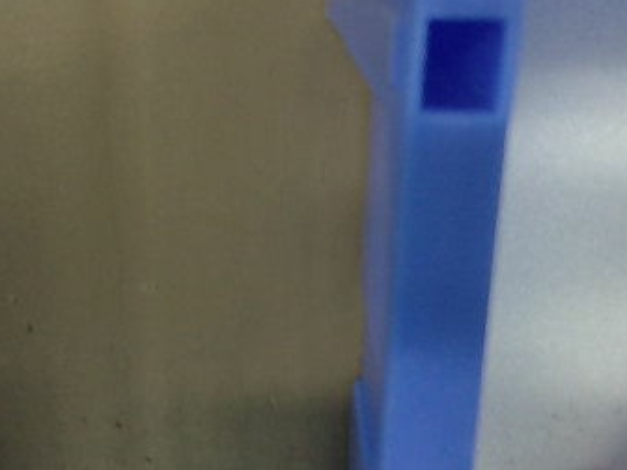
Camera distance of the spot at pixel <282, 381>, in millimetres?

Its depth is about 255 mm.

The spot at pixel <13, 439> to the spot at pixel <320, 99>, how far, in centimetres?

They're about 13.9 cm apart.

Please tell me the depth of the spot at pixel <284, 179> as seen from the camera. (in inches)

It's about 9.2 in away.

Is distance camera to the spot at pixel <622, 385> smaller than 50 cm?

Yes

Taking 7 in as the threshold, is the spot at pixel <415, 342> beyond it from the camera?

No

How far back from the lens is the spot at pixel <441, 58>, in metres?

It's 0.094 m away.

